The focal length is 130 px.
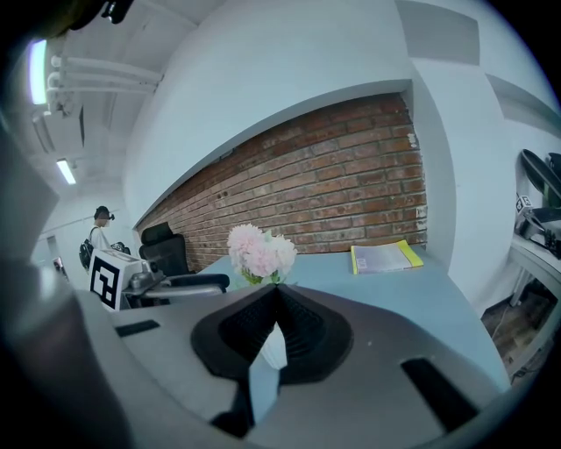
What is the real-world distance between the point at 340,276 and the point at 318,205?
0.33 meters

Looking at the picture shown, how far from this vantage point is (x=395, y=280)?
0.32 meters

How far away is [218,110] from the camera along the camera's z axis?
21.25 inches

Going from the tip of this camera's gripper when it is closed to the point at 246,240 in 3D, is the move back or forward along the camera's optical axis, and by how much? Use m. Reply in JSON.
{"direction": "forward", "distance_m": 0.076}

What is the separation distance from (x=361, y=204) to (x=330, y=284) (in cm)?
36.0

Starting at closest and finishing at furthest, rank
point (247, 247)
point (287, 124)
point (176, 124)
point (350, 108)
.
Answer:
1. point (247, 247)
2. point (350, 108)
3. point (287, 124)
4. point (176, 124)

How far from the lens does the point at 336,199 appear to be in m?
0.56

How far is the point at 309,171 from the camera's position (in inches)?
22.94

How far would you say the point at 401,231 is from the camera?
46.7cm

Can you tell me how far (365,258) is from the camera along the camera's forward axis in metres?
0.47

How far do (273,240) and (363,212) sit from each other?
512mm

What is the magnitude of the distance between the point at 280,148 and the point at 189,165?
60.4cm

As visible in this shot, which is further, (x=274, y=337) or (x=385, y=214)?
(x=385, y=214)

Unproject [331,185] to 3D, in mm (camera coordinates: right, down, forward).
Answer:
(233, -157, 557)

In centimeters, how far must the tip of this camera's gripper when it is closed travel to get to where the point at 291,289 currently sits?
1.9

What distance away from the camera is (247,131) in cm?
53.1

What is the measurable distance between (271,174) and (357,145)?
428 mm

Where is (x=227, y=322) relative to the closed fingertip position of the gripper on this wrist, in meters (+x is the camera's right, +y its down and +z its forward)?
(-0.019, -0.002, -0.053)

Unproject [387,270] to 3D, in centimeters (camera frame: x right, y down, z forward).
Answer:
(37.6, 17.4, 36.8)

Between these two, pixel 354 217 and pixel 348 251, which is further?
pixel 348 251

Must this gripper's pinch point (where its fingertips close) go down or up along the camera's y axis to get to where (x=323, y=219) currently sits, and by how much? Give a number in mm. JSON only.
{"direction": "up", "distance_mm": 57}

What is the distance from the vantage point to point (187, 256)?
1351 millimetres

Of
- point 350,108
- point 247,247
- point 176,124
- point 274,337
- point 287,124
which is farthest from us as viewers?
point 176,124

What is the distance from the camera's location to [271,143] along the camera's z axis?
61.8cm

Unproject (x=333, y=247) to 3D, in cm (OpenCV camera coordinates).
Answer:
(26.8, 13.5, 62.3)

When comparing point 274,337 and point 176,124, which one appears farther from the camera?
point 176,124

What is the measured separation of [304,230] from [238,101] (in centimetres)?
71.4
